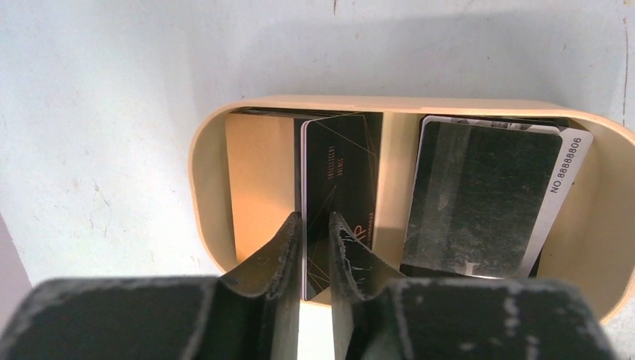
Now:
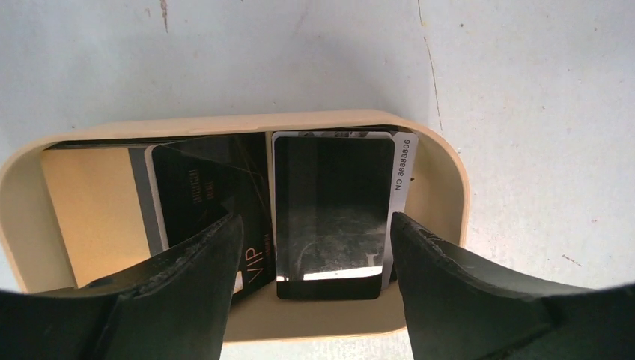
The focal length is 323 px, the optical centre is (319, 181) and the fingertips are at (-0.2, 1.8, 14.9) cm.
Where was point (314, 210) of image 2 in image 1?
[453, 200]
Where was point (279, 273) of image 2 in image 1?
[405, 256]
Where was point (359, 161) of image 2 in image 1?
[515, 156]
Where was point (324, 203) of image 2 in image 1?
[465, 194]
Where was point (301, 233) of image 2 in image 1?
[435, 221]
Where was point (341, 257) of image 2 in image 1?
[473, 253]
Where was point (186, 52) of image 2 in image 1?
[348, 34]
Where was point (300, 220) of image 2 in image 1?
[436, 208]
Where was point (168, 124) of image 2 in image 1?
[329, 99]
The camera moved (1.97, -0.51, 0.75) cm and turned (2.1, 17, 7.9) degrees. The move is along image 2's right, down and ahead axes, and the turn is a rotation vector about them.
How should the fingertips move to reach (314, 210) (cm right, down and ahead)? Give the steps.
In image 1: (453, 200)
Lens distortion: small
With the camera's turn undone = (453, 200) rotated by (-2.1, -17, -7.9) degrees = (353, 199)
Parallax in x = 353 - 314 = 39 px
Pixels from centre = 353 - 319 = 34 px
Depth = (focal length * move right - pixels from centre * move ahead) / parallax = (323 * 1.97 - 34 * 0.75) / 39 = (636.31 - 25.5) / 39 = 610.81 / 39 = 15.7 cm
Right of the camera = (x - centre x) * depth / focal length = (314 - 319) * 15.7 / 323 = -0.2 cm
Down from the camera = (y - centre y) * depth / focal length = (210 - 181) * 15.7 / 323 = 1.4 cm
From the fingertips = (right, down, depth) - fingertips = (-0.2, 1.4, 15.7) - (-0.2, 1.8, 14.9) = (0.0, -0.4, 0.8) cm
Between the fingers? maybe
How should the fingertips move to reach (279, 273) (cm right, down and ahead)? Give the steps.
In image 1: (405, 256)
Lens distortion: small
With the camera's turn undone = (405, 256) rotated by (-2.1, -17, -7.9) degrees = (318, 260)
Parallax in x = 318 - 279 = 39 px
Pixels from centre = 318 - 319 = -1 px
Depth = (focal length * move right - pixels from centre * move ahead) / parallax = (323 * 1.97 - (-1) * 0.75) / 39 = (636.31 - (-0.75)) / 39 = 637.06 / 39 = 16.3 cm
Right of the camera = (x - centre x) * depth / focal length = (279 - 319) * 16.3 / 323 = -2.0 cm
Down from the camera = (y - centre y) * depth / focal length = (273 - 181) * 16.3 / 323 = 4.6 cm
From the fingertips = (right, down, depth) - fingertips = (-2.0, 4.6, 16.3) - (-0.2, 1.8, 14.9) = (-1.8, 2.8, 1.4) cm
Between the fingers? no
